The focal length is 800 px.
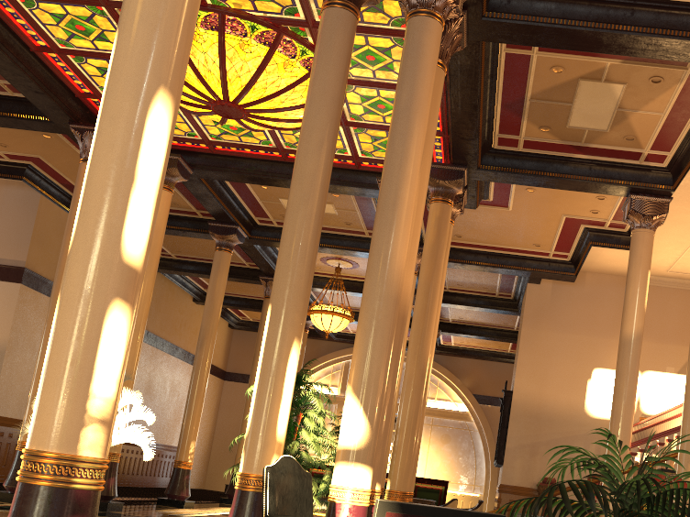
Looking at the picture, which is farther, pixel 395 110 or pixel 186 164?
pixel 186 164

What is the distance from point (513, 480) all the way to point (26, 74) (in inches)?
462

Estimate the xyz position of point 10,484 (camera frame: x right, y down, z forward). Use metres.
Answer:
(-4.85, 3.35, 12.03)

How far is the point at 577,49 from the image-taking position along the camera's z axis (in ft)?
29.2

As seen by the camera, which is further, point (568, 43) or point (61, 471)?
point (568, 43)

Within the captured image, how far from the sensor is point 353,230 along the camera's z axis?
17334 mm

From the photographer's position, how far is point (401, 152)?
749cm

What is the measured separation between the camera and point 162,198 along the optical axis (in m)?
14.0

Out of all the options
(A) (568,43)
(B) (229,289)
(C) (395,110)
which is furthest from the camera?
(B) (229,289)

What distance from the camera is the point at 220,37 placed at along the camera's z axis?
10.1m

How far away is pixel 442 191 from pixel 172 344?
570 inches

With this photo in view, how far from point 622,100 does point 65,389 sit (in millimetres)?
8548

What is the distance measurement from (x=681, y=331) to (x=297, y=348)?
12.3 m

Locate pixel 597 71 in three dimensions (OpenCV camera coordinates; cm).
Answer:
(302, -225, 977)

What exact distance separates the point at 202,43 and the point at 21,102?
4827 mm

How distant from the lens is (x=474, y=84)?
32.9 feet

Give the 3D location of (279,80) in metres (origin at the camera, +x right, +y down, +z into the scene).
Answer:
(-0.82, -2.19, 10.65)

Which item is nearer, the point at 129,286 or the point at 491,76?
the point at 129,286

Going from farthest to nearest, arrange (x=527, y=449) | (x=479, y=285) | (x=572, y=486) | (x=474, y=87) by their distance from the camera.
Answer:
(x=479, y=285) > (x=527, y=449) > (x=474, y=87) > (x=572, y=486)

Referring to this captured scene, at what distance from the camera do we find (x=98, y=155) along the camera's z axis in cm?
400

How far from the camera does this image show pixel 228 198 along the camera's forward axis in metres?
16.4

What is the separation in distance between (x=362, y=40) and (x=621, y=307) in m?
10.0

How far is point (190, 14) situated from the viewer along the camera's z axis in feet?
14.1
